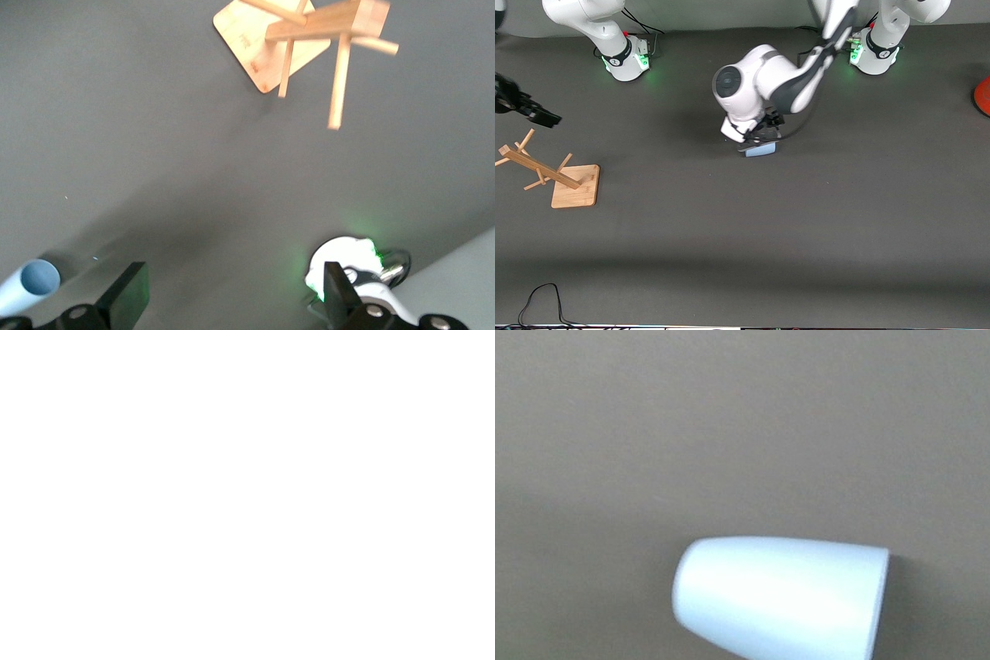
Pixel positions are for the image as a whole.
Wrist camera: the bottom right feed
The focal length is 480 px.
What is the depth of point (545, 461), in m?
0.333
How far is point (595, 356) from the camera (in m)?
0.307
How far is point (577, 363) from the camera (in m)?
0.312
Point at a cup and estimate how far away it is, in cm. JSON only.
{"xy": [783, 608], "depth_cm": 22.9}
